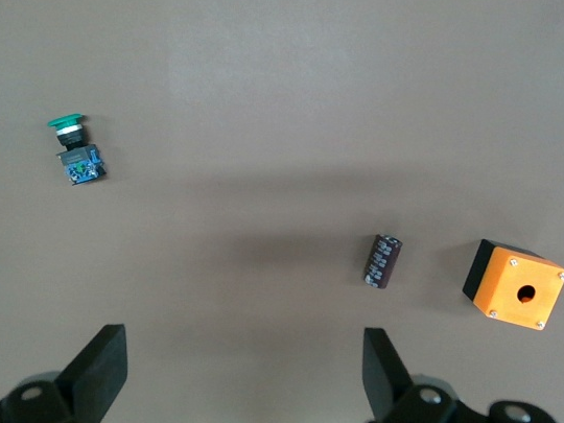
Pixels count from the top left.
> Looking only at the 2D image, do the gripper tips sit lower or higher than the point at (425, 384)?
Higher.
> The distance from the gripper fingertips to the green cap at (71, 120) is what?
39.9 cm.
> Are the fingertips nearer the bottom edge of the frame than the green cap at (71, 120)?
Yes.
